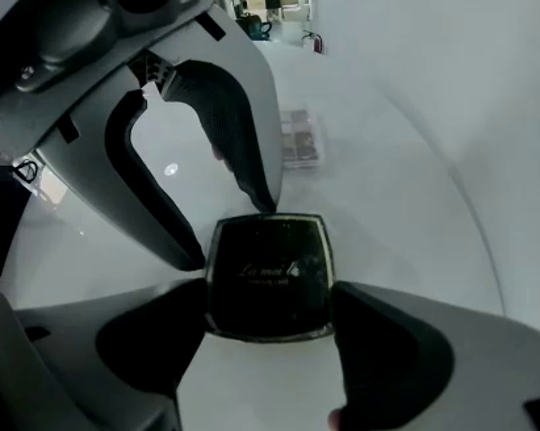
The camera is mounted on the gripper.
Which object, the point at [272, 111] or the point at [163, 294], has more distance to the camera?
The point at [272, 111]
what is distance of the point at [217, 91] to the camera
About 0.085 meters
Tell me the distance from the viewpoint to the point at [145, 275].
About 0.140 meters
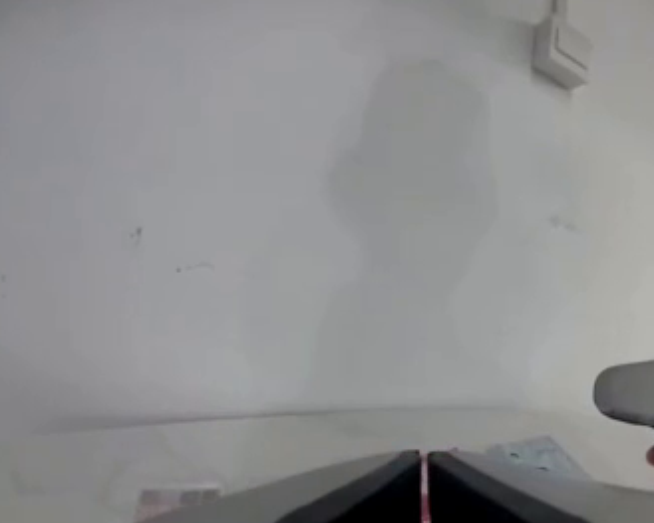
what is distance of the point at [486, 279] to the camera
About 0.379 meters
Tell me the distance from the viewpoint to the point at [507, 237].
About 0.375 meters
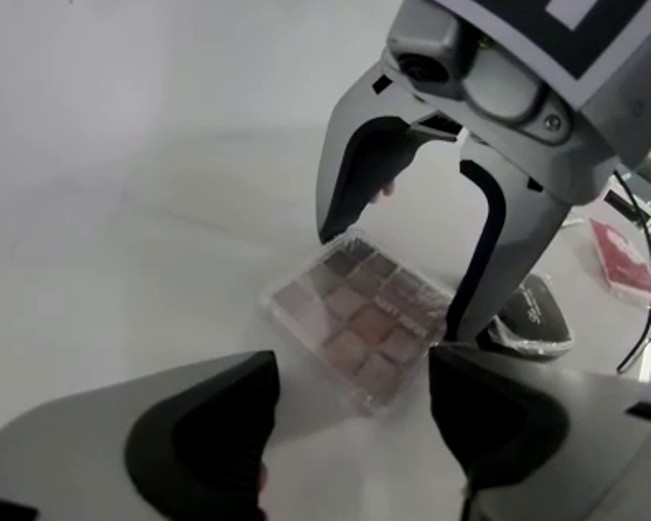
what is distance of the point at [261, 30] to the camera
About 0.211 meters
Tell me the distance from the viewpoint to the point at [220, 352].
About 0.109 meters
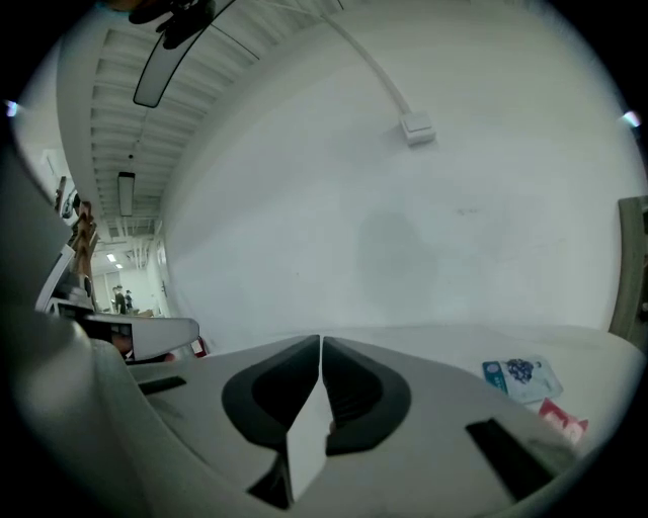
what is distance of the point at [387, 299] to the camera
About 0.437 meters
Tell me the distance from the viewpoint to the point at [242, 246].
About 0.704 meters
